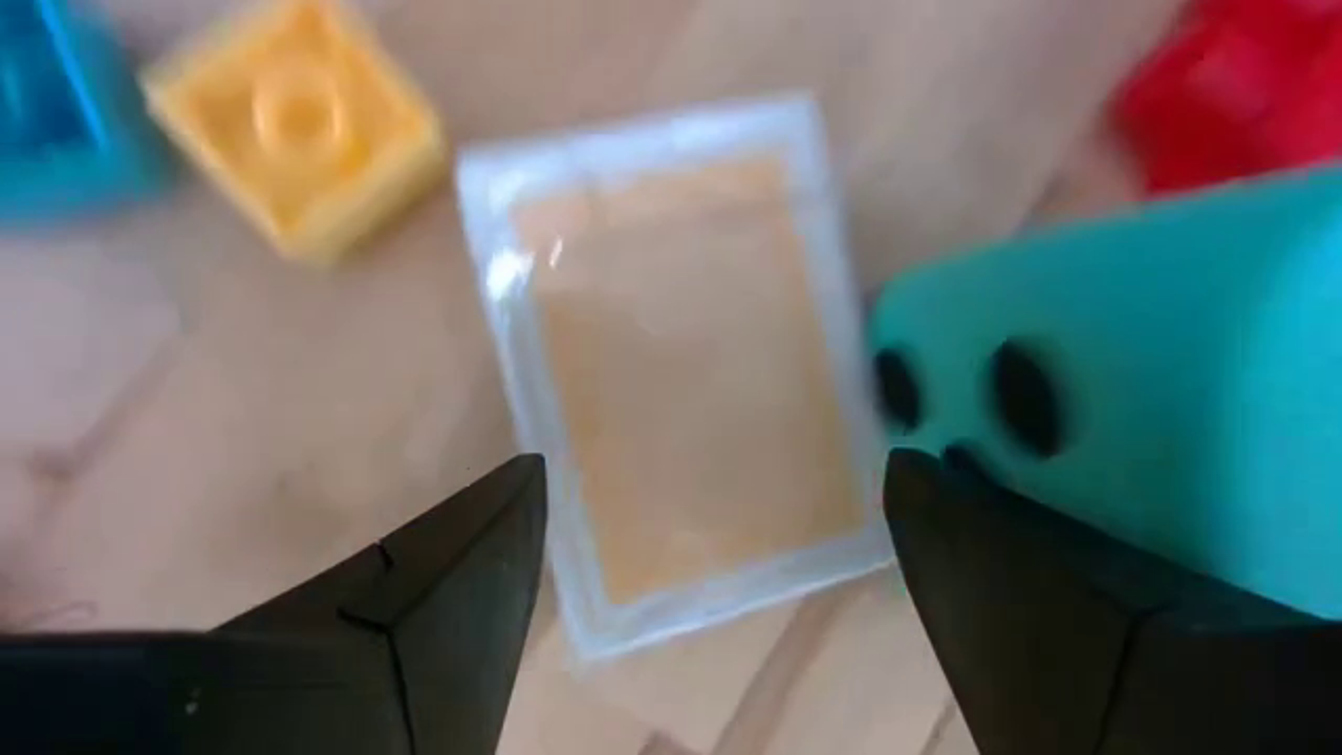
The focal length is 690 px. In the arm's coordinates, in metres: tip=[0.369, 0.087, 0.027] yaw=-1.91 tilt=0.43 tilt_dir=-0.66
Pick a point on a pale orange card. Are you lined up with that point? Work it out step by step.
Pale orange card: at (682, 378)
Spot straight below the gripper: (695, 474)
Gap right in the picture ≈ -0.003 m
Gap up in the picture ≈ 0.020 m
Picture right, in the arm's axes = (cos(yaw), sin(yaw)) = (cos(-1.91), sin(-1.91)) = (-0.333, -0.943)
Picture up, in the arm's axes = (-sin(yaw), cos(yaw)) = (0.943, -0.333)
Move = gap right × picture right + gap up × picture up = -0.003 × (-0.333, -0.943) + 0.020 × (0.943, -0.333) = (0.020, -0.004) m
Target = tip + move = (0.369, 0.087) + (0.020, -0.004) = (0.389, 0.083) m
Distance to move = √(0.020² + (-0.004)²) = 0.02040 m
Lined up (within 0.02 m)? 0.02040 ≥ 0.02, so no
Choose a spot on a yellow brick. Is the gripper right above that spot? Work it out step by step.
Yellow brick: at (294, 116)
Spot straight below the gripper: (695, 474)
Gap right in the picture ≈ -0.070 m
Gap up in the picture ≈ 0.060 m
Picture right, in the arm's axes = (cos(yaw), sin(yaw)) = (cos(-1.91), sin(-1.91)) = (-0.333, -0.943)
Picture up, in the arm's axes = (-sin(yaw), cos(yaw)) = (0.943, -0.333)
Move = gap right × picture right + gap up × picture up = -0.070 × (-0.333, -0.943) + 0.060 × (0.943, -0.333) = (0.080, 0.046) m
Target = tip + move = (0.369, 0.087) + (0.080, 0.046) = (0.449, 0.133) m
Distance to move = √(0.080² + 0.046²) = 0.092 m
Lined up (within 0.02 m)? 0.092 ≥ 0.02, so no
